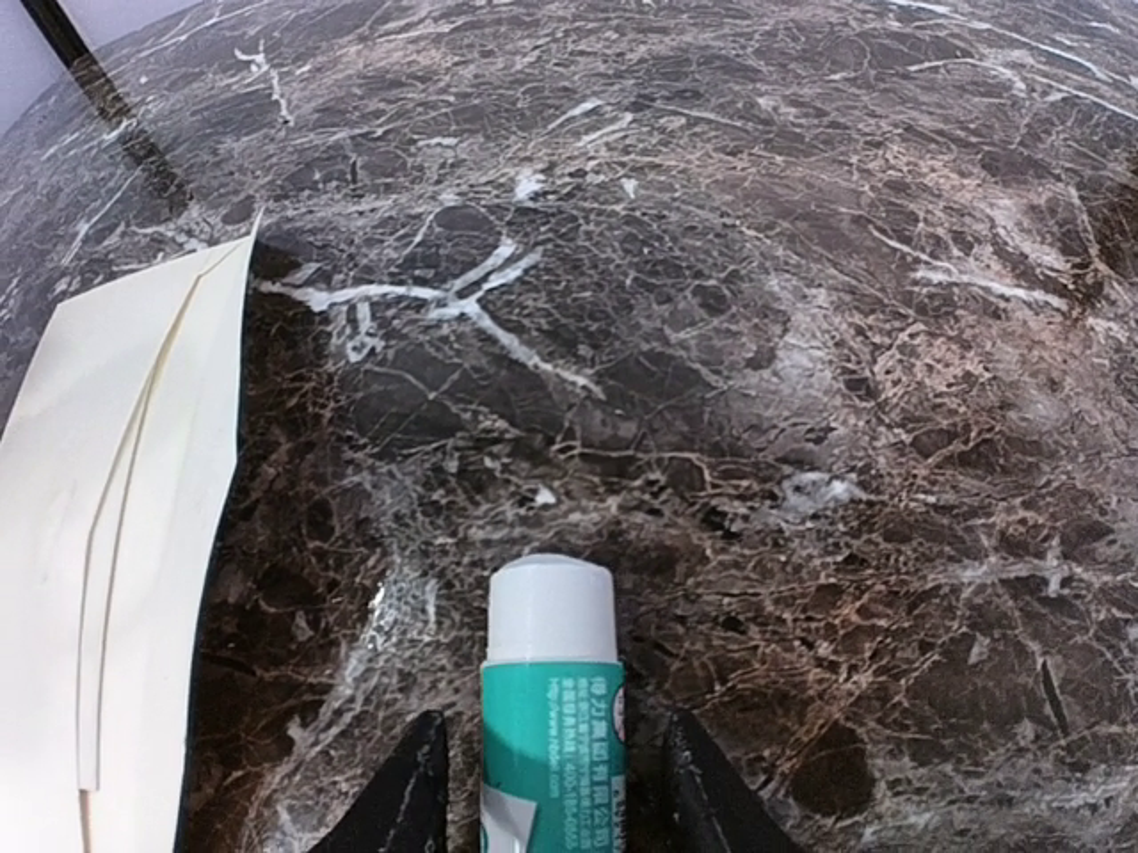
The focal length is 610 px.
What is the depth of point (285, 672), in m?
0.12
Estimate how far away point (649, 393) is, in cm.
13.2
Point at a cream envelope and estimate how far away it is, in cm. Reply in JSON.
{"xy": [120, 434], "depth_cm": 15.6}
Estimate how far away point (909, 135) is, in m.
0.16
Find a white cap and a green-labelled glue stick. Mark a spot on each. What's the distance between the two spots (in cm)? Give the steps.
White cap: at (552, 603), depth ≈ 9.3 cm
Green-labelled glue stick: at (552, 674), depth ≈ 8.6 cm
Difference across the image ≈ 0.9 cm
Depth difference = 9.3 − 8.6 = 0.7 cm
Straight-line distance = √(difference across the image² + depth difference²) = √(0.9² + 0.7²) = 1.1 cm
